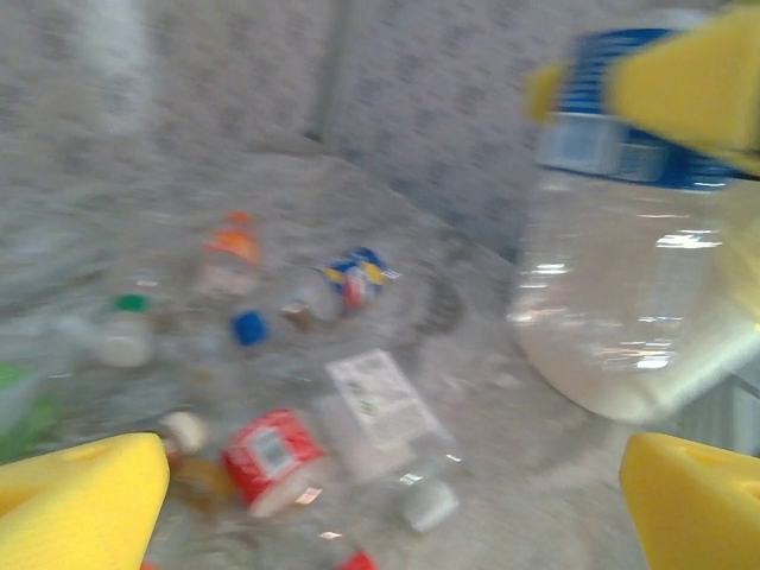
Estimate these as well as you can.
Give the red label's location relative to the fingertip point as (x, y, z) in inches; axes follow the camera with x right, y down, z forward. (-3.1, 3.1, 8.7)
